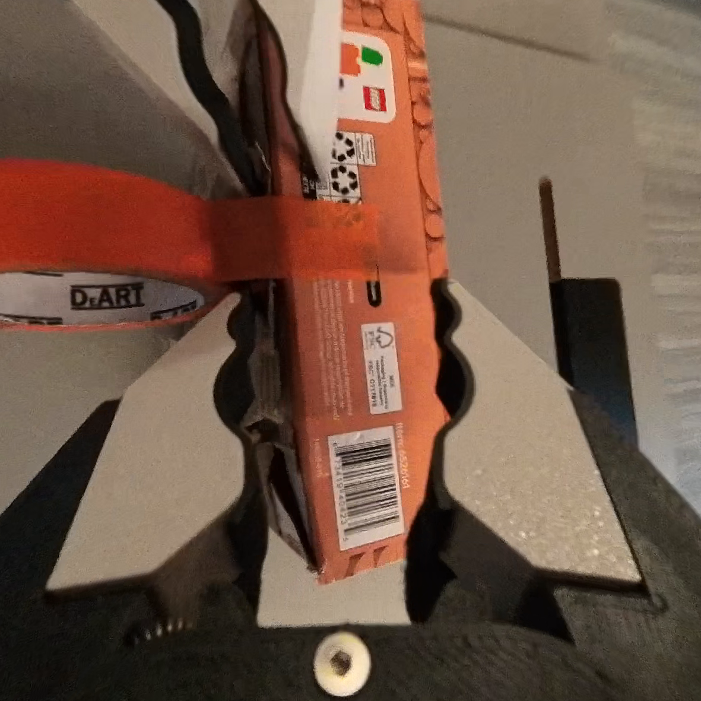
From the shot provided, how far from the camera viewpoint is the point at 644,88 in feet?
5.93

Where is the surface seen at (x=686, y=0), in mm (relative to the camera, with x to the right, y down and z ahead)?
(1402, -1472, 1953)

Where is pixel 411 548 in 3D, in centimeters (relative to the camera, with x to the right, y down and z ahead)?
(1.9, 6.4, 15.8)

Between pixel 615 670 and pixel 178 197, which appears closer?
pixel 615 670

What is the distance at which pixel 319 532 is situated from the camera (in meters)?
0.14

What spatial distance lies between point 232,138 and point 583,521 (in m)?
0.12

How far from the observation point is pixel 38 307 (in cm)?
18.0

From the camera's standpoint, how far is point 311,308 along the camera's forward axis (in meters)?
0.14

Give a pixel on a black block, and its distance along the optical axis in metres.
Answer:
(593, 348), 0.557 metres

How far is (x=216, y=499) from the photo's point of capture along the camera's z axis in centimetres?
7.3

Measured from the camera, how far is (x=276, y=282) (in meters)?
0.14

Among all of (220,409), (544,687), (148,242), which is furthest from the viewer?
(148,242)

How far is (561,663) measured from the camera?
0.05 meters

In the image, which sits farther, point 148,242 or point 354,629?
point 148,242

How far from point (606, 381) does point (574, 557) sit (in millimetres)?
564

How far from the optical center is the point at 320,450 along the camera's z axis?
0.460 ft

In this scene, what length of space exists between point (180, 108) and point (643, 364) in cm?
62.3
